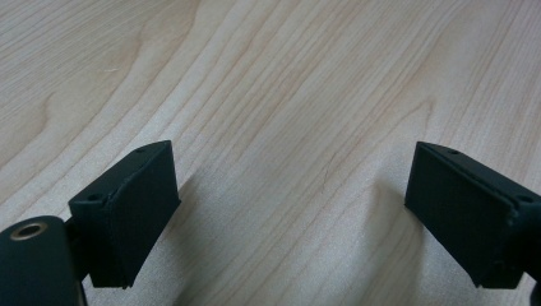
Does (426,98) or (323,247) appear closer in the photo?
(323,247)

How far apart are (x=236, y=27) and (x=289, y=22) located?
27 millimetres

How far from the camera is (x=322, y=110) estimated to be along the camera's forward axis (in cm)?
11.9

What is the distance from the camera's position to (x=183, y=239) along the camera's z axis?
0.316ft

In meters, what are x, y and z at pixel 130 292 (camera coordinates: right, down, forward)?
(-0.045, 0.045, 0.089)

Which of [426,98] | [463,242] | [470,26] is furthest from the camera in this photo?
[470,26]

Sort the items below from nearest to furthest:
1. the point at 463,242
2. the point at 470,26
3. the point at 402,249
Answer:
the point at 463,242 < the point at 402,249 < the point at 470,26

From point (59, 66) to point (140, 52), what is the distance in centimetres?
3.7

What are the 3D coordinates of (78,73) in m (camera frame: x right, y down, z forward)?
(-0.088, -0.037, 0.126)

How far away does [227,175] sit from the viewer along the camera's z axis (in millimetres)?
106

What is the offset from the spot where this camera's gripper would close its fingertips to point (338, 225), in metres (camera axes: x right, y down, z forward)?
(0.015, 0.018, -0.015)

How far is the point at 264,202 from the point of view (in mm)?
102

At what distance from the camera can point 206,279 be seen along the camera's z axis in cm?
9.1

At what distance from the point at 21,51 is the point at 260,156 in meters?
0.127

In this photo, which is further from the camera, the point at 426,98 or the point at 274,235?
the point at 426,98

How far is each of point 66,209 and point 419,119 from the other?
14.3 centimetres

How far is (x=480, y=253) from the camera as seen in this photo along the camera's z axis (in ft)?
0.219

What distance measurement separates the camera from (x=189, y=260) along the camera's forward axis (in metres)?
0.093

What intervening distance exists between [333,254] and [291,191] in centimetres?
2.6

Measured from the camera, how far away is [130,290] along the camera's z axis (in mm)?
90

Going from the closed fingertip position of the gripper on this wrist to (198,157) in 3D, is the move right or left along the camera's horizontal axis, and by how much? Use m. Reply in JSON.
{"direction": "left", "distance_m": 0.038}

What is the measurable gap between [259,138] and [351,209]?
0.147 feet

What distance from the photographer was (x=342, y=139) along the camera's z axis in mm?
113

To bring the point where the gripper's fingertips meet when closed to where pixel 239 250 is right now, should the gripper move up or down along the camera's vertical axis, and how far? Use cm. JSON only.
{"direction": "down", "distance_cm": 2.6}

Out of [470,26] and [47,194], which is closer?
[47,194]

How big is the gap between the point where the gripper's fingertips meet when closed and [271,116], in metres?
0.025

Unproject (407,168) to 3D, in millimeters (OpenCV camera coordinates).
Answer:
(54, 6, 108)
